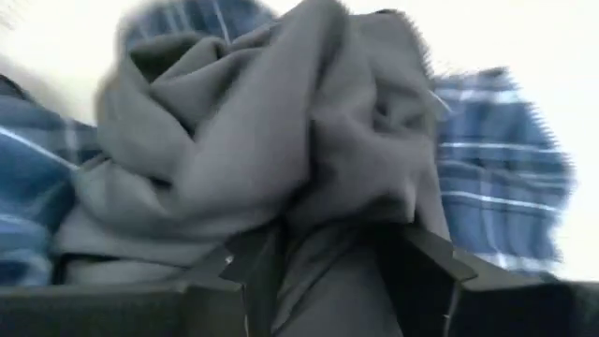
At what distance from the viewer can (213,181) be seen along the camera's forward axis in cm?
7.8

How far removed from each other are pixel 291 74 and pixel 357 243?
0.185 feet

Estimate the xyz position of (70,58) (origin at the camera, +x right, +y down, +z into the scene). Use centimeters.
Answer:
(-12.4, -5.9, 15.8)

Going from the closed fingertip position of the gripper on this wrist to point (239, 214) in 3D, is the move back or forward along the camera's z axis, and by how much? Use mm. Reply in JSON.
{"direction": "back", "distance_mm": 23}

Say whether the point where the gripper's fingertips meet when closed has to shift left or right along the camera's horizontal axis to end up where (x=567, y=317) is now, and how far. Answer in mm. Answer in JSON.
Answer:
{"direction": "right", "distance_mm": 22}

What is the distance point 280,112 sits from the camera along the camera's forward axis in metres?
0.082

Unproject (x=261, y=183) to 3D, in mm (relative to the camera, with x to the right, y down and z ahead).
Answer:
(-12, 4, 83)

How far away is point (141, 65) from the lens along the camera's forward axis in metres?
0.104

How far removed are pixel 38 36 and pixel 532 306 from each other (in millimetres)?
220

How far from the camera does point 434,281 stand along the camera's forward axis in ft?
0.221

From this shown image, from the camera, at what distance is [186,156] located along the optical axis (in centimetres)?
8.3

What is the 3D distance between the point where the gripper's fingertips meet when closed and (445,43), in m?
0.163

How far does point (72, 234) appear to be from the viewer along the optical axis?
0.094 meters

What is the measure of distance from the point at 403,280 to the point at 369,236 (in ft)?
0.065

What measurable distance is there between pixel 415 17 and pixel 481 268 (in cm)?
18.6

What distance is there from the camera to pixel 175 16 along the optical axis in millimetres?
145

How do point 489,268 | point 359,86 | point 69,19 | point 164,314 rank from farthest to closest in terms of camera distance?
point 69,19, point 359,86, point 489,268, point 164,314

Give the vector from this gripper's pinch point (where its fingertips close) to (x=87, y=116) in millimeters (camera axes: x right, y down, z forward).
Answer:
(-127, -47, 51)

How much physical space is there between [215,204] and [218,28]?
0.342 ft

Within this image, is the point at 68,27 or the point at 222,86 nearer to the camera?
the point at 222,86

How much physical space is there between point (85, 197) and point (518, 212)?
0.637 ft

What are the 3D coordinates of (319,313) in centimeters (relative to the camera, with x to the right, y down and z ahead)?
(0.4, 4.3, 9.1)

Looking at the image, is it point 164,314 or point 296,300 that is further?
point 296,300

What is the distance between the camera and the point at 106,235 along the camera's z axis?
0.299ft

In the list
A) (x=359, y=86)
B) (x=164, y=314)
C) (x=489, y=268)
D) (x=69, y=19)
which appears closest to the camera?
(x=164, y=314)

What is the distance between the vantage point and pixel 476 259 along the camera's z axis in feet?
0.226
